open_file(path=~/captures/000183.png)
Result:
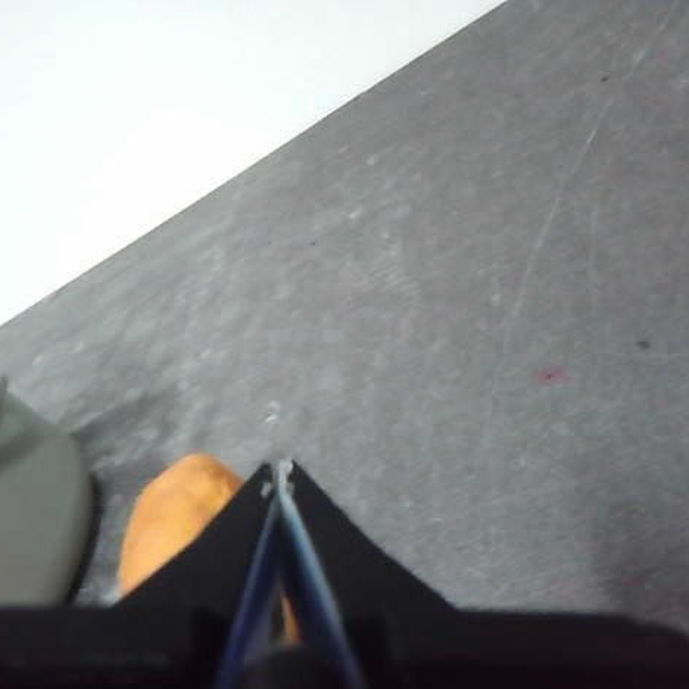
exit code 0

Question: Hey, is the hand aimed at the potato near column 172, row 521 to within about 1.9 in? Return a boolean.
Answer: False

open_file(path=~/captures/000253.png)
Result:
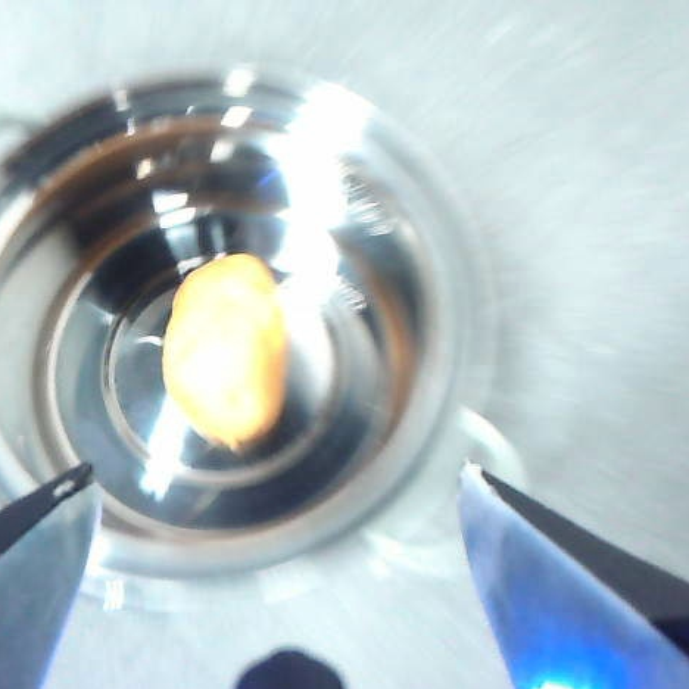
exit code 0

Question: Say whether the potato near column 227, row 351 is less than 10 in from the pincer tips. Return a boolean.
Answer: True

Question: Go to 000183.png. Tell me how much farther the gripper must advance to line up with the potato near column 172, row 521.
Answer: 4.3 in

